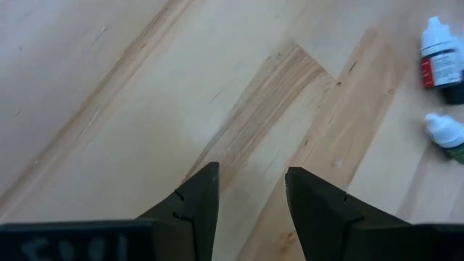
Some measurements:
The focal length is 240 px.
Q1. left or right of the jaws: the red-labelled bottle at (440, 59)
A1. Right.

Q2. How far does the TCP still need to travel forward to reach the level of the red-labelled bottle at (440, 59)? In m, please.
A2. 0.064 metres.

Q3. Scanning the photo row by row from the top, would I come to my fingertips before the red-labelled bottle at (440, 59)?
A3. No.

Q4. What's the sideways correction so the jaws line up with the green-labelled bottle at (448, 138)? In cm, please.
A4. 13.1 centimetres to the right.

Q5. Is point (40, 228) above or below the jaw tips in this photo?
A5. Below.

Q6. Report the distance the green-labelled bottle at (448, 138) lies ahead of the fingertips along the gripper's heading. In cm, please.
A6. 4.7 centimetres.

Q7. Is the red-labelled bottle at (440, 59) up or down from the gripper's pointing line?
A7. Up.

